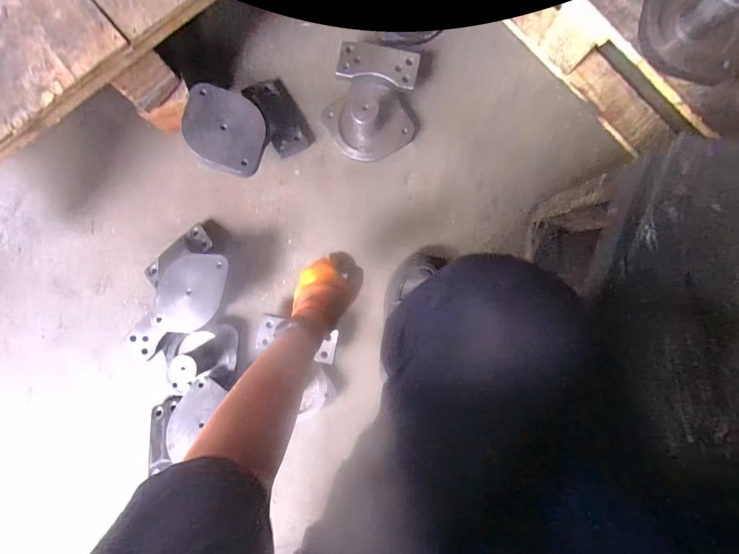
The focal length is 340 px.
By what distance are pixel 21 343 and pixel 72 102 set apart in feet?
1.732

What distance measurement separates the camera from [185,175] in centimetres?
66.7

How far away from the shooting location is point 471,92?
0.641 m

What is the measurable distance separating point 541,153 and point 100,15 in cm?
74.4

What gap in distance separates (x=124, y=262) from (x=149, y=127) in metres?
0.268

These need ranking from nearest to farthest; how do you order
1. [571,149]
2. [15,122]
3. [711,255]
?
1. [711,255]
2. [15,122]
3. [571,149]

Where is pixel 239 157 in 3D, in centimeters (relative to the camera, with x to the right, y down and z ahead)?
(-22.3, -20.5, 58.5)

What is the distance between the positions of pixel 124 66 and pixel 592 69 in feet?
2.552

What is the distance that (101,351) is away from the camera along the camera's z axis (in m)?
0.705

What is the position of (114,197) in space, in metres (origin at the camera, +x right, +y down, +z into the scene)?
(-0.509, -0.159, 0.682)

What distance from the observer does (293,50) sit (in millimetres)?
675

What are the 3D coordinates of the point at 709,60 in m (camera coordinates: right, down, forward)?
(0.486, -0.309, 0.487)

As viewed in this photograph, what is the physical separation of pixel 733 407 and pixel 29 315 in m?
1.122

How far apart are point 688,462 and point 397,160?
1.882ft

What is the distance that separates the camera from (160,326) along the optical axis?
60.5 centimetres

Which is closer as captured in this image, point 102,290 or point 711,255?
point 711,255

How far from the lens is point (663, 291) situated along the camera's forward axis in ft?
1.140

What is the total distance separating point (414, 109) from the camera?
63.6 cm

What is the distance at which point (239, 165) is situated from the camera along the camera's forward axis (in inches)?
22.95

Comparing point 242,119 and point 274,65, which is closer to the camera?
point 242,119

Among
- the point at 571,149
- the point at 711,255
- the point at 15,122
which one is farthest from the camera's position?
the point at 571,149

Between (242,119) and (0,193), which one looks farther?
(0,193)

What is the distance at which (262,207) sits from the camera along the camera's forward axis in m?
0.669
